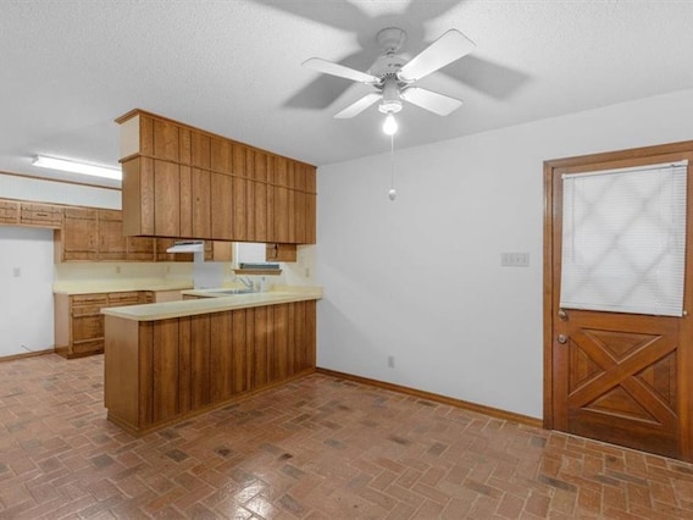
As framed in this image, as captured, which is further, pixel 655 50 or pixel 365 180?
pixel 365 180

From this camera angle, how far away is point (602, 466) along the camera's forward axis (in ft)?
8.29

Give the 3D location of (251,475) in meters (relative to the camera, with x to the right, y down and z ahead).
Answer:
(-0.61, 1.38, 2.38)

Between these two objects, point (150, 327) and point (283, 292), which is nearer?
point (150, 327)

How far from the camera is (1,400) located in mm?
3587

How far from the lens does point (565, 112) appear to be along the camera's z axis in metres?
2.98

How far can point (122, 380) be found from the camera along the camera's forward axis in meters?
3.06

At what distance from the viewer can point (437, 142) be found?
3661 mm

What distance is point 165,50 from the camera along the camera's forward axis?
6.65ft

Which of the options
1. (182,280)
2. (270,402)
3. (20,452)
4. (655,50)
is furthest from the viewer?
(182,280)

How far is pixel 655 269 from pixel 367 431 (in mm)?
2450

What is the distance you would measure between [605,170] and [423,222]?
60.1 inches

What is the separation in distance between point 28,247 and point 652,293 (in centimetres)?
718

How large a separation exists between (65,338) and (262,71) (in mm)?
5076

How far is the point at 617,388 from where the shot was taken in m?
2.85

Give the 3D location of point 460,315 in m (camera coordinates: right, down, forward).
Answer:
(1.07, 0.52, 3.52)

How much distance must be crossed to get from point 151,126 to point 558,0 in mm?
2788

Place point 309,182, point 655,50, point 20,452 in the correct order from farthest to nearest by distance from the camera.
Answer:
1. point 309,182
2. point 20,452
3. point 655,50

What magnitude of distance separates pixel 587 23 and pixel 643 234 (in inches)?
63.7

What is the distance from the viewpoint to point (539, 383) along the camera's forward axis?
3.13 metres

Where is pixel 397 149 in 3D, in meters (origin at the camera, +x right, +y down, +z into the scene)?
(0.53, -1.16, 3.92)

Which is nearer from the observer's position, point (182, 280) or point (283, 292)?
point (283, 292)

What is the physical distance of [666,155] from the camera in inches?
105
